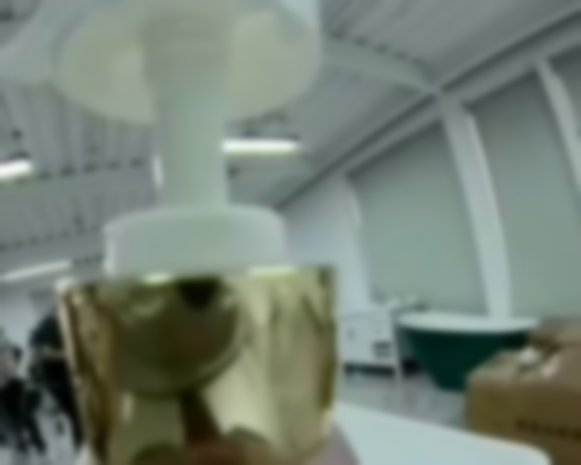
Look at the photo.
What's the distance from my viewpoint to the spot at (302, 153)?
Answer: 4.64 metres.
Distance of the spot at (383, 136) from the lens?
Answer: 4.06 metres.
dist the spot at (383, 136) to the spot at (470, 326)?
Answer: 2.33 metres.
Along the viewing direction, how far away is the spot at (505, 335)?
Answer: 2.29 metres.
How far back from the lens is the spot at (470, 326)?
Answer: 2.78 metres.
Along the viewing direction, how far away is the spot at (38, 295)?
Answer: 5.07 metres.
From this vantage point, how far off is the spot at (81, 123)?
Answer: 2.54 metres.
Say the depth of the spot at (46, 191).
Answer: 2.94 metres.
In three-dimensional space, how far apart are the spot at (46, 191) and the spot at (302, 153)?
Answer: 3.11 metres.
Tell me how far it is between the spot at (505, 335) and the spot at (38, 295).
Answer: 6.93 metres.
